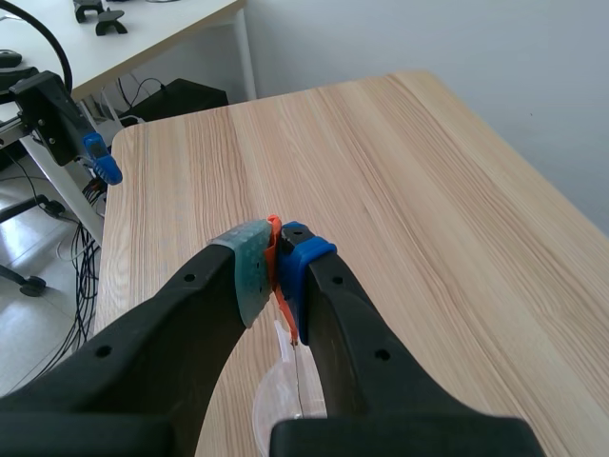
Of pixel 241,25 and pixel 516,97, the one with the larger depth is pixel 241,25.
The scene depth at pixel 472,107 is 35.1 inches.
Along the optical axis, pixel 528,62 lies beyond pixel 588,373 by 16.1 inches.
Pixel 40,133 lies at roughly 10.0 inches from the camera.
